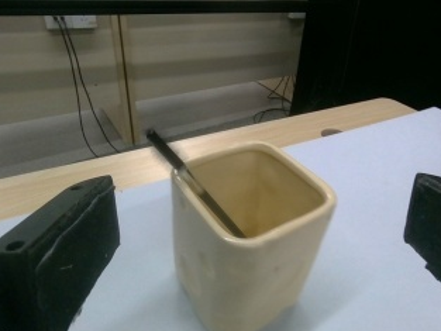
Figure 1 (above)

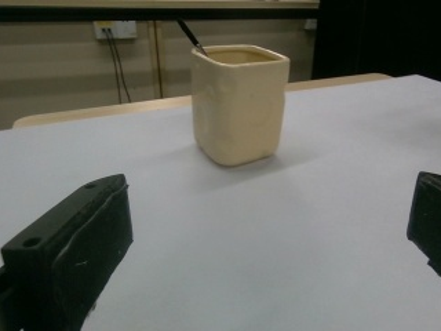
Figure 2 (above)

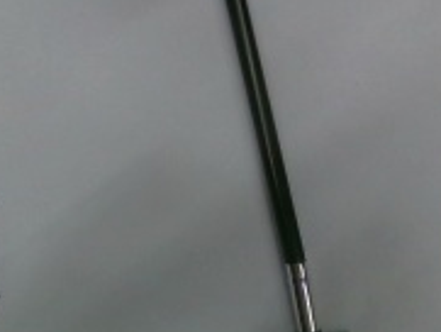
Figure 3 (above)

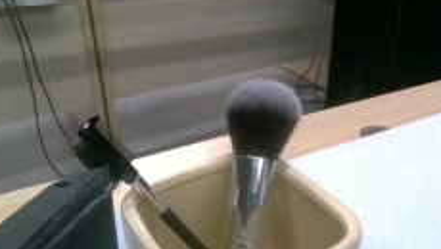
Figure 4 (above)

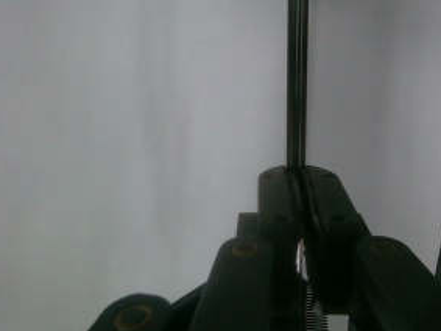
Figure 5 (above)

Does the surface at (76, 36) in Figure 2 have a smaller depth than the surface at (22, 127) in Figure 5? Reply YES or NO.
NO
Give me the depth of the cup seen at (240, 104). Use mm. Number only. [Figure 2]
277
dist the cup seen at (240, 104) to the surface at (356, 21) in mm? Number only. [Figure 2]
1370
